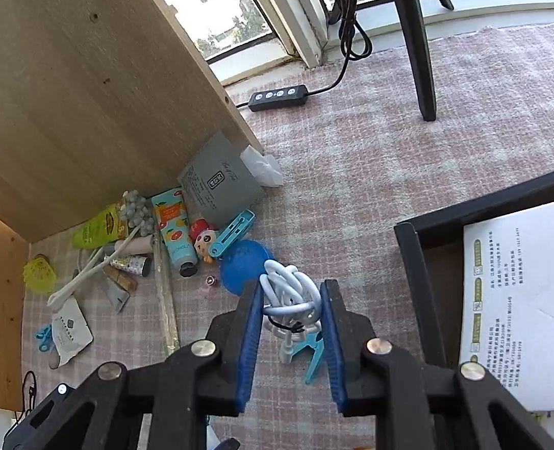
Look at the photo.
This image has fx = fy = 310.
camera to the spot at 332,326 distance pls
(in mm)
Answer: 93mm.
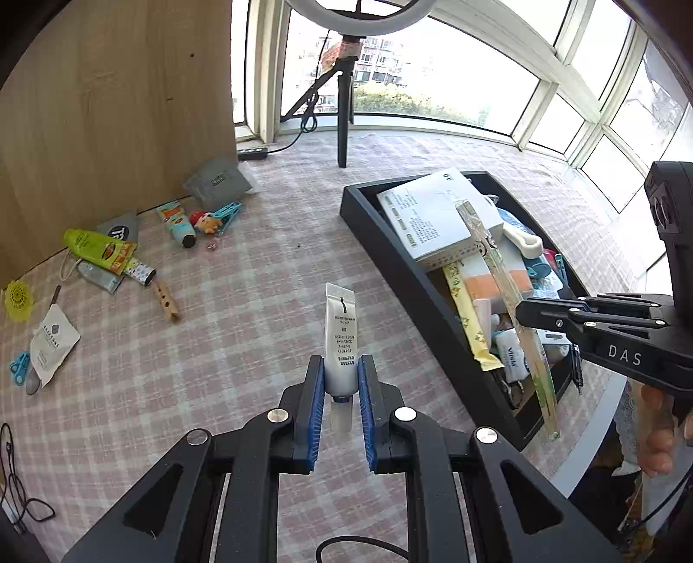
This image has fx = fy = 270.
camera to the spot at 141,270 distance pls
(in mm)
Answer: 245mm.
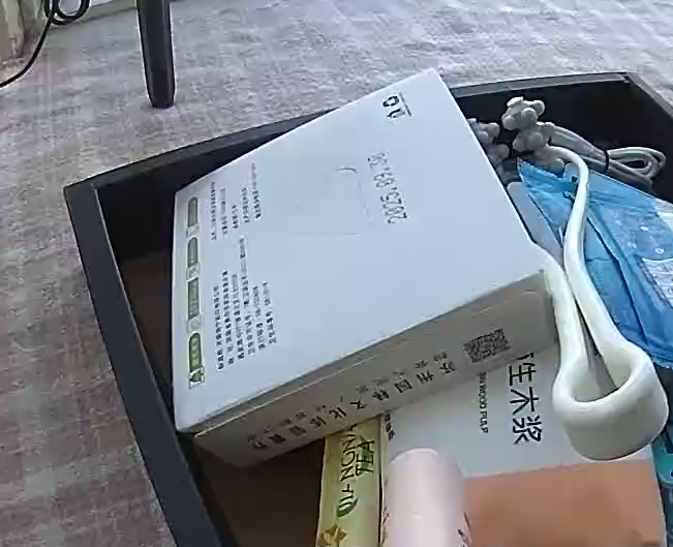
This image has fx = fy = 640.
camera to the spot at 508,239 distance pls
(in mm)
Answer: 177mm.
